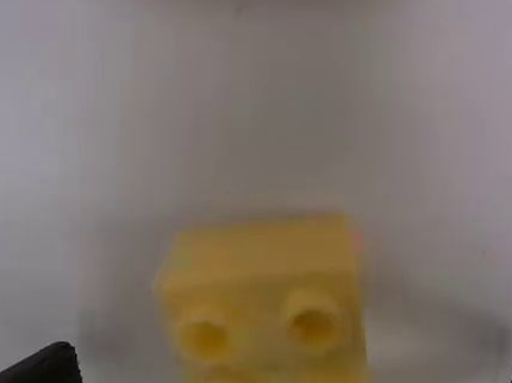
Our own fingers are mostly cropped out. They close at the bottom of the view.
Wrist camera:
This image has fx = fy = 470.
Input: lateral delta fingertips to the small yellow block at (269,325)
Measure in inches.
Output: Left 0.2 in
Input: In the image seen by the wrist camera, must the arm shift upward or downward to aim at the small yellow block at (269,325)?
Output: Up
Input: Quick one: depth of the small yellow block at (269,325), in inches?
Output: Approximately 2.8 in
